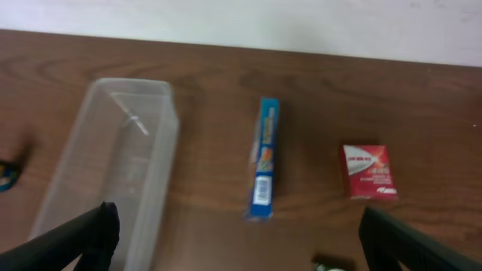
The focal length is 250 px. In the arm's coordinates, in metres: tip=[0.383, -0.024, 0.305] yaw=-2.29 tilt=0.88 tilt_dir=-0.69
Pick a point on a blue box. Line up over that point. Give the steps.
Blue box: pixel (260, 210)
Spot straight below the gripper: (245, 245)
Gap right in the image ~ 0.019 m
Gap up in the image ~ 0.038 m
Image right, in the arm's axes = (cos(yaw), sin(yaw)) = (cos(-2.29), sin(-2.29)) = (-0.659, -0.752)
Image up, in the arm's axes = (-sin(yaw), cos(yaw)) = (0.752, -0.659)
Move = gap right * image right + gap up * image up = 0.019 * (-0.659, -0.752) + 0.038 * (0.752, -0.659) = (0.016, -0.039) m
Goal = tip + move = (0.383, -0.024) + (0.016, -0.039) = (0.399, -0.063) m
Distance to move = sqrt(0.016**2 + (-0.039)**2) = 0.042 m
Lined up before the move (within 0.02 m)? 0.042 >= 0.02, so no
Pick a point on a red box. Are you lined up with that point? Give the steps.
Red box: pixel (364, 157)
Spot straight below the gripper: (245, 245)
Gap right in the image ~ 0.195 m
Gap up in the image ~ 0.132 m
Image right, in the arm's axes = (cos(yaw), sin(yaw)) = (cos(-2.29), sin(-2.29)) = (-0.659, -0.752)
Image up, in the arm's axes = (-sin(yaw), cos(yaw)) = (0.752, -0.659)
Move = gap right * image right + gap up * image up = 0.195 * (-0.659, -0.752) + 0.132 * (0.752, -0.659) = (-0.029, -0.234) m
Goal = tip + move = (0.383, -0.024) + (-0.029, -0.234) = (0.354, -0.258) m
Distance to move = sqrt((-0.029)**2 + (-0.234)**2) = 0.236 m
Lined up (within 0.02 m)? 0.236 >= 0.02, so no
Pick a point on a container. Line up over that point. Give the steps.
Container: pixel (116, 161)
Spot straight below the gripper: (245, 245)
Gap right in the image ~ -0.233 m
Gap up in the image ~ 0.135 m
Image right, in the arm's axes = (cos(yaw), sin(yaw)) = (cos(-2.29), sin(-2.29)) = (-0.659, -0.752)
Image up, in the arm's axes = (-sin(yaw), cos(yaw)) = (0.752, -0.659)
Move = gap right * image right + gap up * image up = -0.233 * (-0.659, -0.752) + 0.135 * (0.752, -0.659) = (0.255, 0.086) m
Goal = tip + move = (0.383, -0.024) + (0.255, 0.086) = (0.638, 0.062) m
Distance to move = sqrt(0.255**2 + 0.086**2) = 0.269 m
Lined up before the move (within 0.02 m)? 0.269 >= 0.02, so no
